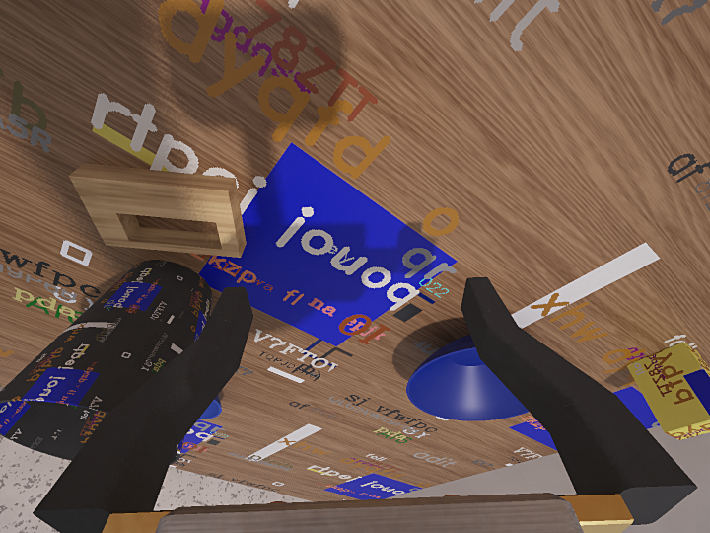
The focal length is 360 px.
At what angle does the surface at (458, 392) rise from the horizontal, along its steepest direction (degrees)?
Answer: 43°
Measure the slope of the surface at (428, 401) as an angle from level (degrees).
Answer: 51°
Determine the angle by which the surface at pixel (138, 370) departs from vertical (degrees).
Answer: 9°
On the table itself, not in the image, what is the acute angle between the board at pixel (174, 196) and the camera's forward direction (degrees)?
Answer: 88°
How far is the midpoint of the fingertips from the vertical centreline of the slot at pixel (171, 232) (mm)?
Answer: 115 mm
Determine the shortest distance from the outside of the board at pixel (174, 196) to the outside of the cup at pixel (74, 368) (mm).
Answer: 20 mm
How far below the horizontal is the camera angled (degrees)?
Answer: 46°
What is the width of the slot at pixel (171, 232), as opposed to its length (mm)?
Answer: 21 mm
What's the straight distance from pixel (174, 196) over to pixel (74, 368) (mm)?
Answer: 98 mm
